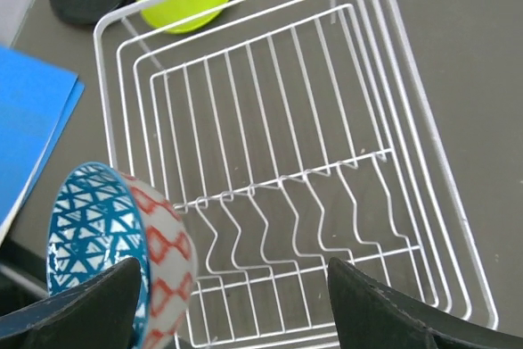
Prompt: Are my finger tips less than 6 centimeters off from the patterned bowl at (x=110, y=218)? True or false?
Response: false

